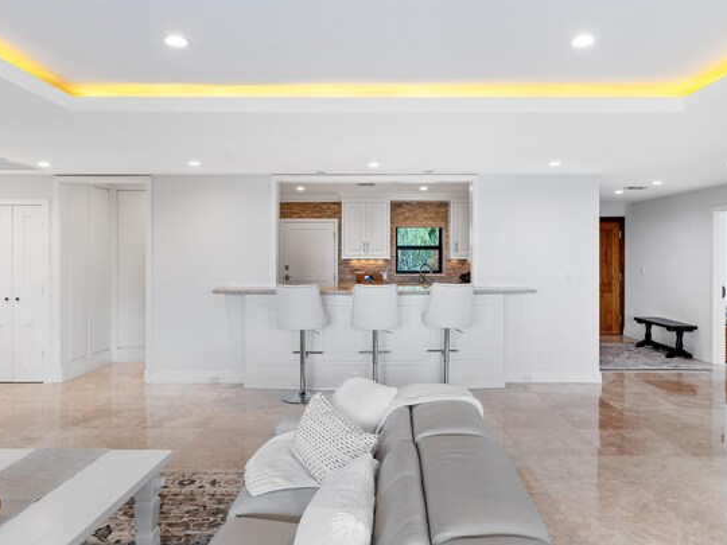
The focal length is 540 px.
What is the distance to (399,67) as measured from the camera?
10.2 feet

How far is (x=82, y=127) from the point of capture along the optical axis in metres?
3.95

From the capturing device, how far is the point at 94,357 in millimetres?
7007

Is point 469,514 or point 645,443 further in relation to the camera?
point 645,443

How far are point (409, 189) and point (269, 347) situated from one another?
378cm

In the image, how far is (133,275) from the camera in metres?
7.35

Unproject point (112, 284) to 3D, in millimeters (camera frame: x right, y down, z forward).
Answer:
(-3367, 163, 7313)

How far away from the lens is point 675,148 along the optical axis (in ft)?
15.0

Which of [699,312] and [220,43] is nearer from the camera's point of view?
[220,43]

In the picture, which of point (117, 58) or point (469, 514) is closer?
point (469, 514)

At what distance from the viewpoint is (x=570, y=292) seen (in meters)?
6.15

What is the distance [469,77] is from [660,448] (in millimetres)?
3006

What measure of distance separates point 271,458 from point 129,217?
19.2 ft

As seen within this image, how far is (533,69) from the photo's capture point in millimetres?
3119

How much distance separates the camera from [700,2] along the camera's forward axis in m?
2.27

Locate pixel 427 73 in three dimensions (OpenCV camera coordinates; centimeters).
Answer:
(38, -118, 319)

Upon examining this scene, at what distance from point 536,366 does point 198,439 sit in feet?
12.5

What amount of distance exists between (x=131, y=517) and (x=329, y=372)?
3030 mm

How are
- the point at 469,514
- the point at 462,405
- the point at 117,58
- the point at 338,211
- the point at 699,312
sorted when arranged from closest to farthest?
the point at 469,514 < the point at 462,405 < the point at 117,58 < the point at 699,312 < the point at 338,211

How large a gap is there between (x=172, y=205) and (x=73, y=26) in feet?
12.4

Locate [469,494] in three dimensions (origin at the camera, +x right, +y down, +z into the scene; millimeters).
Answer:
(283, 594, 1433)

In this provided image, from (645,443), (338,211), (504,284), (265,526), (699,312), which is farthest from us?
(338,211)

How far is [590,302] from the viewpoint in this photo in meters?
6.15
